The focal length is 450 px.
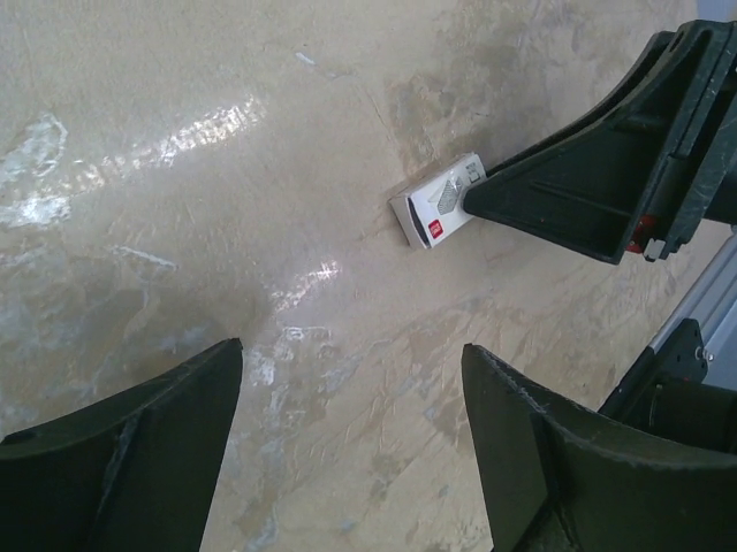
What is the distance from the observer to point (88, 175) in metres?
0.163

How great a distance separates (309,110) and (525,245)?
0.172m

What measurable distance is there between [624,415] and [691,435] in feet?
0.156

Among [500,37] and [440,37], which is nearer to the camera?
[440,37]

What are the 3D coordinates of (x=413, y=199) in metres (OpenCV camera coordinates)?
(0.019, -0.041, 0.228)

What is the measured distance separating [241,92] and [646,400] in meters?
0.393

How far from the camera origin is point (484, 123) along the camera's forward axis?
27.5 centimetres

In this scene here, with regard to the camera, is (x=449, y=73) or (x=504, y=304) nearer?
(x=449, y=73)

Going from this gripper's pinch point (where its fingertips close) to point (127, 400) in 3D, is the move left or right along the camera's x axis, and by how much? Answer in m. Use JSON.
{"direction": "left", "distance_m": 0.043}

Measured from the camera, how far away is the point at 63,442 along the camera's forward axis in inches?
2.69

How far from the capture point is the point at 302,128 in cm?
20.9

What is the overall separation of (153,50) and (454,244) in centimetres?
17.7

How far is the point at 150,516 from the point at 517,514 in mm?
74

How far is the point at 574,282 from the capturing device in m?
0.338

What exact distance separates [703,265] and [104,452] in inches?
21.82

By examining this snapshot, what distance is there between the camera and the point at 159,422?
9.0cm

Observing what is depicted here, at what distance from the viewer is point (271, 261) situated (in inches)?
8.04

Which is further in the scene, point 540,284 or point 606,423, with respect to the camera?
point 540,284

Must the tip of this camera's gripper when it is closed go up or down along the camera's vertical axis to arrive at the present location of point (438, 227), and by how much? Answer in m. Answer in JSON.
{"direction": "up", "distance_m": 0.052}

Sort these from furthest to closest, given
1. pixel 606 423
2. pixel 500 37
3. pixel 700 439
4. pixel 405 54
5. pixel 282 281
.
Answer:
1. pixel 700 439
2. pixel 500 37
3. pixel 405 54
4. pixel 282 281
5. pixel 606 423

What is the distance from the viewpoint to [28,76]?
0.499 feet

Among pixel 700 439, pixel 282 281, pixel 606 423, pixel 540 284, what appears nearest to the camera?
pixel 606 423

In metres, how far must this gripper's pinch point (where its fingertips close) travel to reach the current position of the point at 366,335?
0.088

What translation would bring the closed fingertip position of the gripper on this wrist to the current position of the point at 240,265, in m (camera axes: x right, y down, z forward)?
(-0.051, -0.031, 0.048)

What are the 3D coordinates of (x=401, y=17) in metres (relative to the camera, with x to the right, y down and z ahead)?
(0.013, -0.139, 0.235)

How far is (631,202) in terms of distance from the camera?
0.205 metres

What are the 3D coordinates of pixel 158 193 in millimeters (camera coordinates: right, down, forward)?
(-86, -34, 177)
